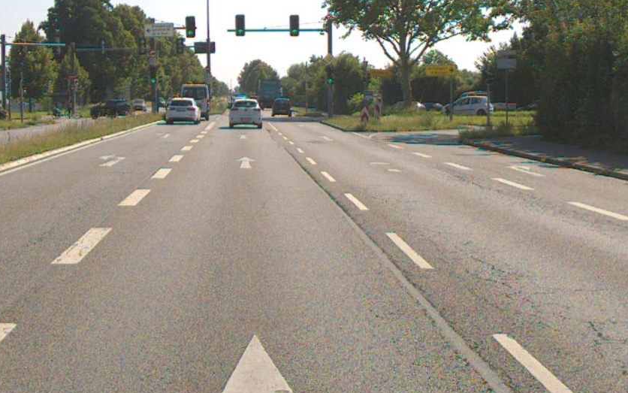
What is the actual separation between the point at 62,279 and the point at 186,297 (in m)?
1.38

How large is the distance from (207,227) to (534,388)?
812cm

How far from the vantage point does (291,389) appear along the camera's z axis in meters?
6.64

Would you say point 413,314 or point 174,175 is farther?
point 174,175

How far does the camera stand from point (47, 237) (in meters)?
13.4

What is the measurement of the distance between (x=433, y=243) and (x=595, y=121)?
25925 mm

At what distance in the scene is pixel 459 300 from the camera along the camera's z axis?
9.52 m

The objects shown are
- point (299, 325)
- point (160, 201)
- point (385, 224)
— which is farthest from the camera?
point (160, 201)

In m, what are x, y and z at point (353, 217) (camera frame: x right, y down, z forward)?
(0.52, 0.26, 16.04)

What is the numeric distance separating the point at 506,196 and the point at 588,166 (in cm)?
1079

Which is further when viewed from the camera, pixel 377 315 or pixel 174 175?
pixel 174 175

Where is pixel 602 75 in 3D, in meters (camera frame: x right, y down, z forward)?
(8.82, -3.55, 37.29)

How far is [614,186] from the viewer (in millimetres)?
24062

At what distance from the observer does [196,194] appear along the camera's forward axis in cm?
1896

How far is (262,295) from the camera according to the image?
9.64 metres

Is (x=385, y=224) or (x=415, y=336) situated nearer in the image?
(x=415, y=336)

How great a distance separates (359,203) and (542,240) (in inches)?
189

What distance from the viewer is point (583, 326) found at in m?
8.65

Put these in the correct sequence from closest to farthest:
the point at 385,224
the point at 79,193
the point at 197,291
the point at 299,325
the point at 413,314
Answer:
the point at 299,325, the point at 413,314, the point at 197,291, the point at 385,224, the point at 79,193

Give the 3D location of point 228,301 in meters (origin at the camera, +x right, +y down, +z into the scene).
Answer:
(-0.65, 0.76, 9.30)

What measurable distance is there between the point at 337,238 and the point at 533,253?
2.20 metres

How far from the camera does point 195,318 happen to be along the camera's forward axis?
859 cm

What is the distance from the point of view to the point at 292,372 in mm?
6975
